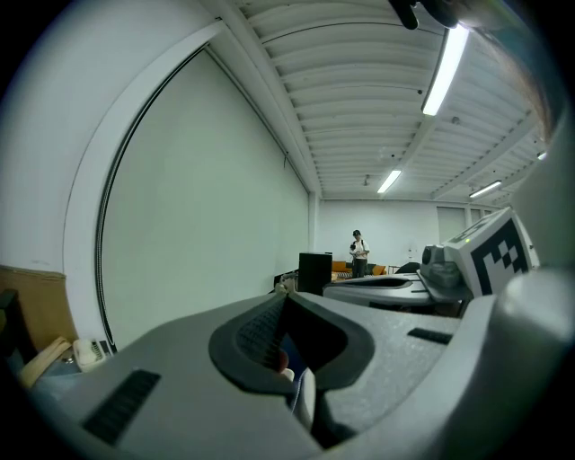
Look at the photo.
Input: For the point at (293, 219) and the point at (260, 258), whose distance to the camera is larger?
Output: The point at (293, 219).
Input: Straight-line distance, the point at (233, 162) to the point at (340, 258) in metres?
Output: 4.01 m.
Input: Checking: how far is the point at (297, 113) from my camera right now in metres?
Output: 1.64 m.
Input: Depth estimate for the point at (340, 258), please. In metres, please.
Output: 4.05 m.
